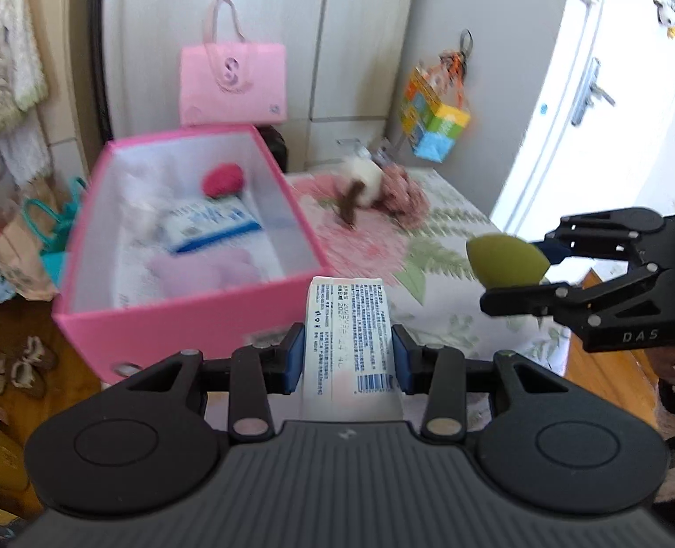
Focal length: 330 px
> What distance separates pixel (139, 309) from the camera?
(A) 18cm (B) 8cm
(A)
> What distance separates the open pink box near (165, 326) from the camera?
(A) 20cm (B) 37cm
(A)
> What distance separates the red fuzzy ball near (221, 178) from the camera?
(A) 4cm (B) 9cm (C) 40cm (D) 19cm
(C)
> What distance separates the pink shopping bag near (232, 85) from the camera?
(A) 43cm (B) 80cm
(B)
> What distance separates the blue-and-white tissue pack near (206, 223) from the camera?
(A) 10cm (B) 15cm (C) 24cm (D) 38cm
(D)
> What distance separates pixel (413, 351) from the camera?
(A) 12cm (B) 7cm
(A)
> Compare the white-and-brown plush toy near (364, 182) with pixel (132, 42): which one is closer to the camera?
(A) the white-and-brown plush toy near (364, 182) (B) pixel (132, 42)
(A)
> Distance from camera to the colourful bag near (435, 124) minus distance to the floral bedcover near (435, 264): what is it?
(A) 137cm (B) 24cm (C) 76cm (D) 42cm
(D)
